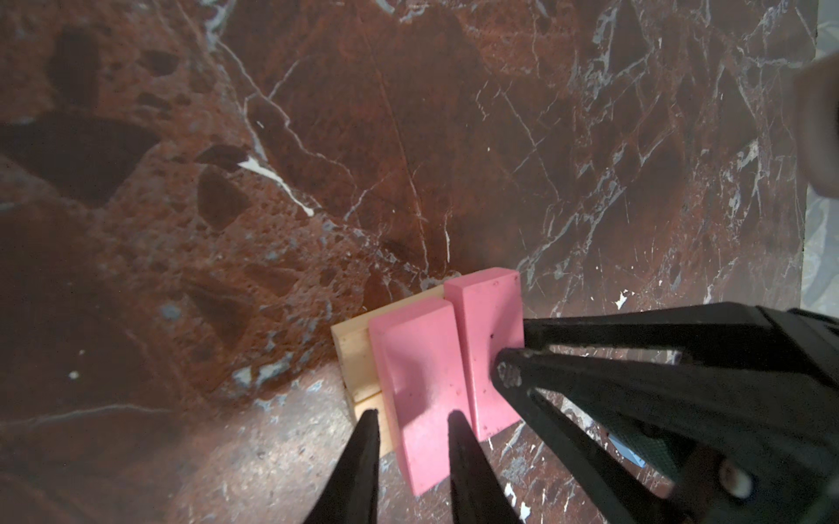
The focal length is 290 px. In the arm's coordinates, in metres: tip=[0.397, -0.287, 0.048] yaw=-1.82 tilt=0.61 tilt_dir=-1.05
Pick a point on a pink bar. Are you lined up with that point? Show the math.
Pink bar: at (415, 343)
Spot straight below the gripper: (405, 419)
Offset right in the image ~ 0.003 m
Offset up in the image ~ 0.025 m
Image right, in the arm's axes = (cos(yaw), sin(yaw)) = (cos(-1.82), sin(-1.82)) = (-0.247, -0.969)
Image up, in the arm's axes = (-sin(yaw), cos(yaw)) = (0.969, -0.247)
Move = offset right * image right + offset up * image up = 0.003 * (-0.247, -0.969) + 0.025 * (0.969, -0.247) = (0.023, -0.009) m
New position = tip + move = (0.397, -0.287) + (0.023, -0.009) = (0.420, -0.296) m
Length of the move = sqrt(0.023**2 + (-0.009)**2) = 0.025 m
Lined up (within 0.02 m)? 0.025 >= 0.02, so no
